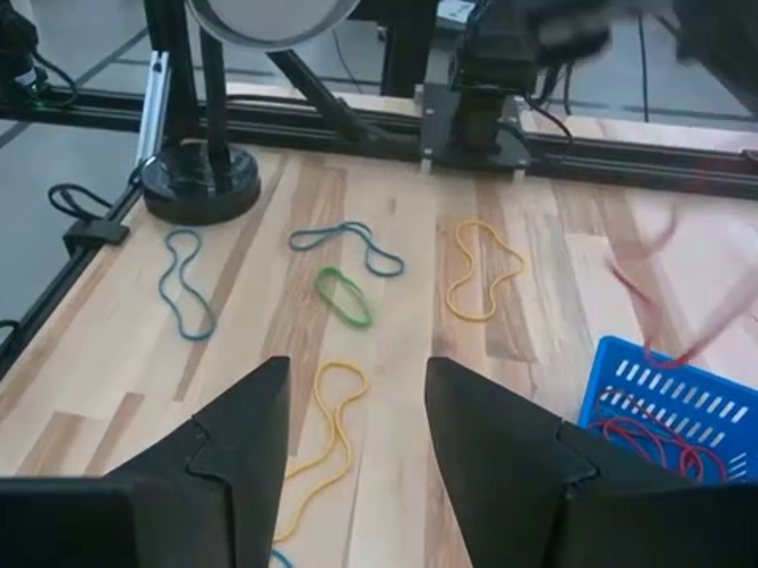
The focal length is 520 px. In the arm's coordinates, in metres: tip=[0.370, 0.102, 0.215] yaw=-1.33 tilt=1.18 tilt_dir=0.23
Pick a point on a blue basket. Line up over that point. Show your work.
Blue basket: pixel (728, 418)
Going straight down, the gripper lands: below the image
Gap right in the image ~ 0.269 m
Gap up in the image ~ 0.119 m
Image right, in the arm's axes = (cos(yaw), sin(yaw)) = (cos(-1.33), sin(-1.33)) = (0.238, -0.971)
Image up, in the arm's axes = (-sin(yaw), cos(yaw)) = (0.971, 0.238)
Move = gap right * image right + gap up * image up = 0.269 * (0.238, -0.971) + 0.119 * (0.971, 0.238) = (0.180, -0.233) m
Goal = tip + move = (0.370, 0.102) + (0.180, -0.233) = (0.550, -0.131) m
Distance to move = sqrt(0.180**2 + (-0.233)**2) = 0.294 m
Lined up before moving (within 0.02 m)? 0.294 >= 0.02, so no
